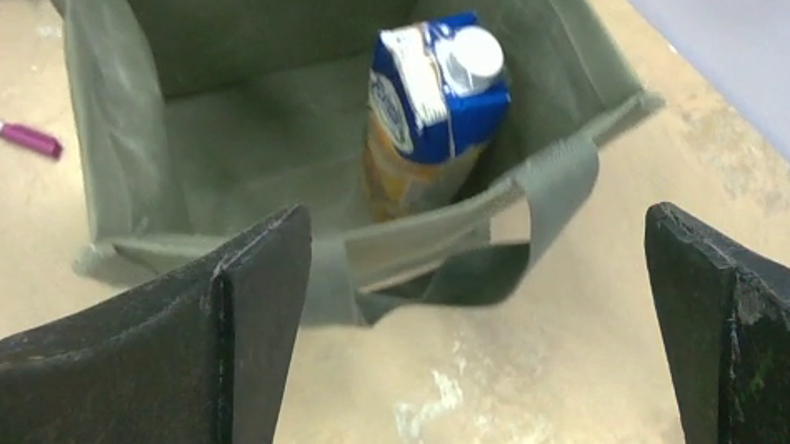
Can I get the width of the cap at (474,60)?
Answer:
31mm.
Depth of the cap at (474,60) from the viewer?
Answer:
353mm.
